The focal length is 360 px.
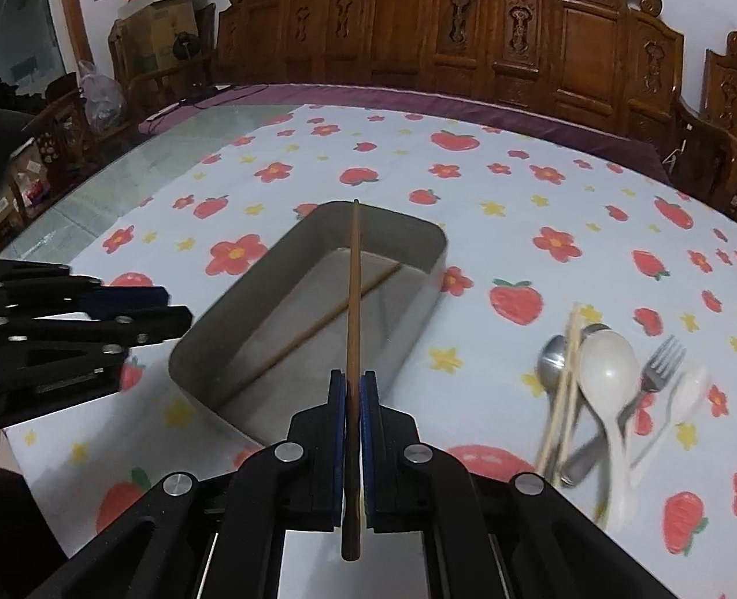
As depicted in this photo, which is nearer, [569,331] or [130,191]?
[569,331]

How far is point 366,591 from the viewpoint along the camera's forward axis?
151 millimetres

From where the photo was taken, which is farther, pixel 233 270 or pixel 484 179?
pixel 484 179

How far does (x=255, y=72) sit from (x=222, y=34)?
0.369 m

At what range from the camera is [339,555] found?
166 millimetres

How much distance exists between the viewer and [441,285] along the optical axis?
31.0cm

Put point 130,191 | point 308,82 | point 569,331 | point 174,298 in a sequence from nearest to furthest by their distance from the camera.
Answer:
1. point 569,331
2. point 174,298
3. point 130,191
4. point 308,82

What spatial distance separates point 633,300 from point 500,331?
0.525 feet

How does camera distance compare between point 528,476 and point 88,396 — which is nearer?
point 528,476

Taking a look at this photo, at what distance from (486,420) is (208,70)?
6.860ft

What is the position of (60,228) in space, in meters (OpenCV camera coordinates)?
(-0.566, -0.130, 0.465)

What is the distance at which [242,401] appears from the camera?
238mm

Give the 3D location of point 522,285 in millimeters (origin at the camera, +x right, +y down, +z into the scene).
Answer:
(141, -12, 304)

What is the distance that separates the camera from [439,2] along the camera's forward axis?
0.940 metres

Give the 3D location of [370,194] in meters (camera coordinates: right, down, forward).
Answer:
(0.003, -0.127, 0.418)

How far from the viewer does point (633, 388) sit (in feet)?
0.665

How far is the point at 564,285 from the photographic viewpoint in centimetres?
30.2

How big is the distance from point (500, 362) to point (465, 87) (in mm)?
1174

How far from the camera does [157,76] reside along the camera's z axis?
4.198ft

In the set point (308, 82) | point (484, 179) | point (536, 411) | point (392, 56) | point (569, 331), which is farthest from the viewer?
point (308, 82)

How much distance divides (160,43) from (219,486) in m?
2.076

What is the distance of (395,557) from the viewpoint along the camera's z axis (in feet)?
0.540

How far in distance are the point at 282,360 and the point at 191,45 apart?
1840 mm
